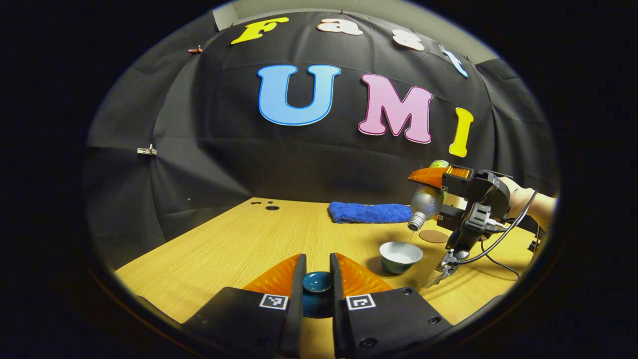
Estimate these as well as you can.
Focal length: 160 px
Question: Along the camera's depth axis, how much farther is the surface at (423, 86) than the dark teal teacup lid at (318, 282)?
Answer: 42.2 centimetres farther.

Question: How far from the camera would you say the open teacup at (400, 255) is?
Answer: 23.3 centimetres.

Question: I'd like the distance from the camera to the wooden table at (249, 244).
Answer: The wooden table at (249, 244) sits about 29.9 centimetres away.

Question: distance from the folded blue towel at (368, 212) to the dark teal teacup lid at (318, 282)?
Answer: It comes to 47.5 centimetres.

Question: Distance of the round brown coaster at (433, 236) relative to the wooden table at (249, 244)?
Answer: They're about 48.7 centimetres apart.

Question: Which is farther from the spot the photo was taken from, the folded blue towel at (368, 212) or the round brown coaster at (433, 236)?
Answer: The folded blue towel, it's more distant.

